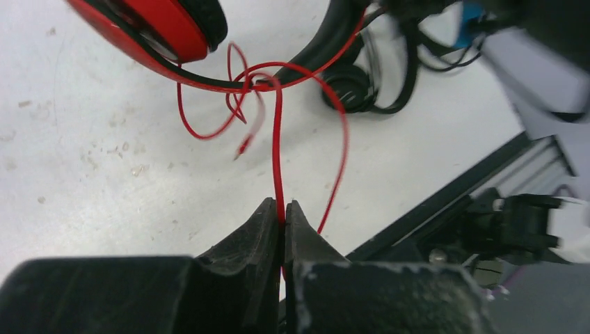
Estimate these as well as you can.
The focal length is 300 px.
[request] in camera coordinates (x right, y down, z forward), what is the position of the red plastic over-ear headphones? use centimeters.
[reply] (-6.9, -7.5, 16.1)
